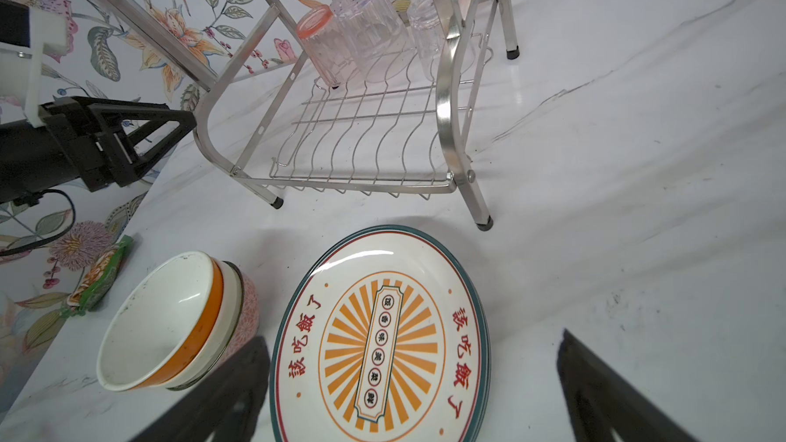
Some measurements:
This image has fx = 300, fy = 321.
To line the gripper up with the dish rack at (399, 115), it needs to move 10 mm left.
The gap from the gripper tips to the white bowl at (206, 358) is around 272 mm.
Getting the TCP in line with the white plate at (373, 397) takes 28 mm left and 170 mm down.
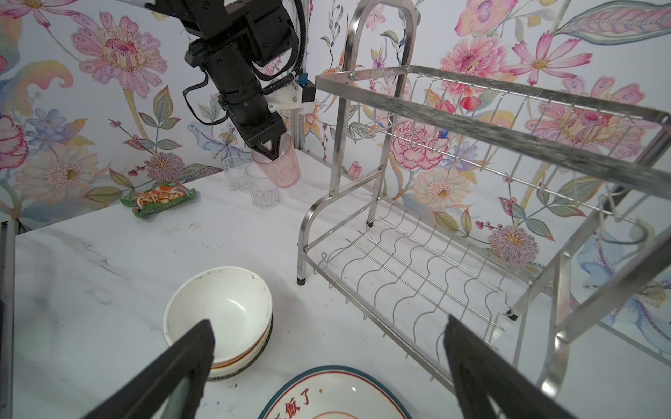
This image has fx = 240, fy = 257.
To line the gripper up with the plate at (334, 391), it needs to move 12 mm right.
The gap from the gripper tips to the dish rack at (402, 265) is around 437 mm.
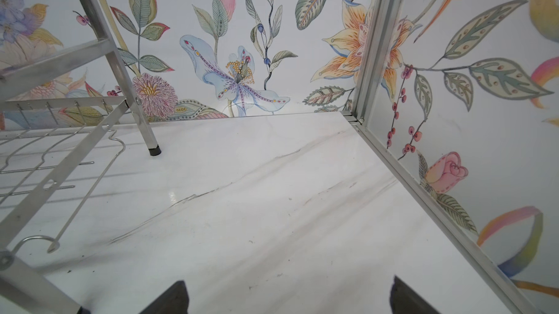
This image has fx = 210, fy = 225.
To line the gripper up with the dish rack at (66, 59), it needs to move 185 mm left.
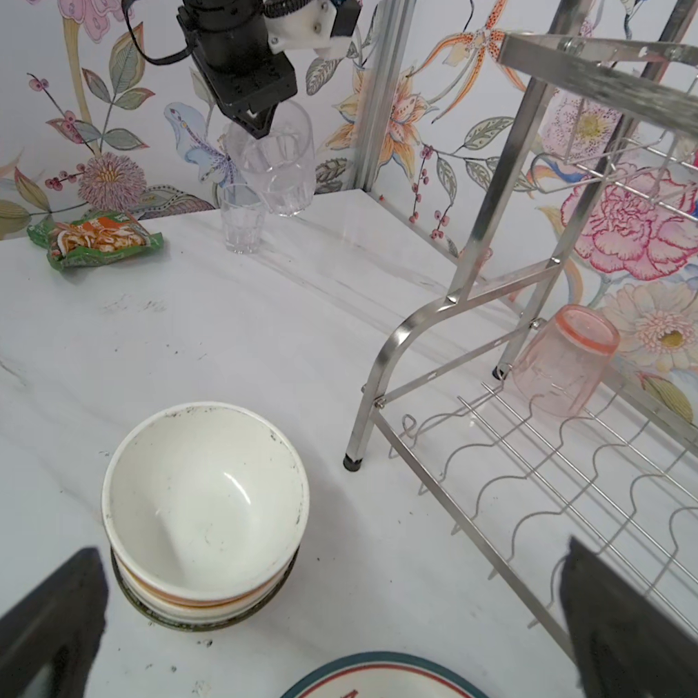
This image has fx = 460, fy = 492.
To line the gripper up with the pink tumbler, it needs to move 214 mm right.
